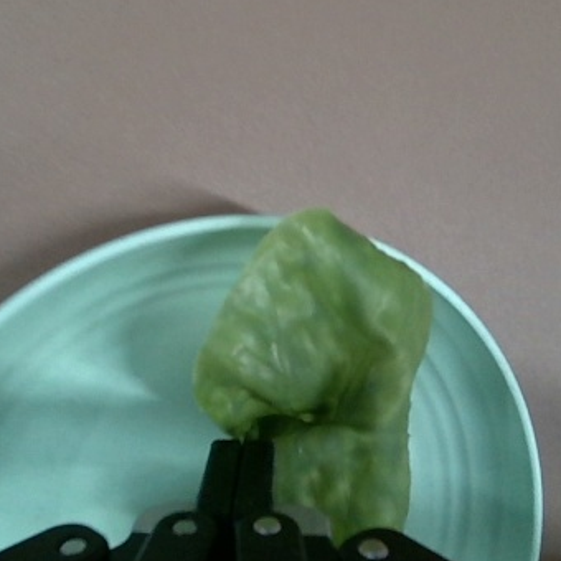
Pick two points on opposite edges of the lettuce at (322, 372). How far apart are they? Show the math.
Physical span ≈ 5.5 cm
Edge pixels: (221, 309), (408, 425)
Apparent span = √((408 - 221)² + (425 - 309)²) = 220 px
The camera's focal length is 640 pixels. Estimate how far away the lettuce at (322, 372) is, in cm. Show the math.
Depth = focal length × physical span / apparent span = 640 × 5.5 / 220 = 16.0 cm
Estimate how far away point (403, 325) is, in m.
0.15
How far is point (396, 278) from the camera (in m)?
0.15
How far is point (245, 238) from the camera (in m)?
0.17
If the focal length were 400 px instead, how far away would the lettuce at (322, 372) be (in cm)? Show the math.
Depth = focal length × physical span / apparent span = 400 × 5.5 / 220 = 10.0 cm
